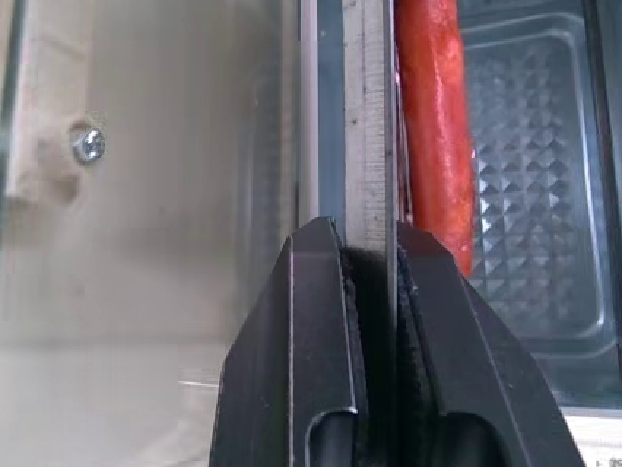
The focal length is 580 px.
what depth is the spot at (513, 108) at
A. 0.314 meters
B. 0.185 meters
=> A
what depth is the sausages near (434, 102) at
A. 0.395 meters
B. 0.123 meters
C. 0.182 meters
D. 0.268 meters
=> B
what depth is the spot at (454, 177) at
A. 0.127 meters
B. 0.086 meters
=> A
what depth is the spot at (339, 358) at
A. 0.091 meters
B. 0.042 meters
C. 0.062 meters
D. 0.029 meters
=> C
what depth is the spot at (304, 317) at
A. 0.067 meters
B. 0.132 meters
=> A
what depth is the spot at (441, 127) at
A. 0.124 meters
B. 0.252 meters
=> A
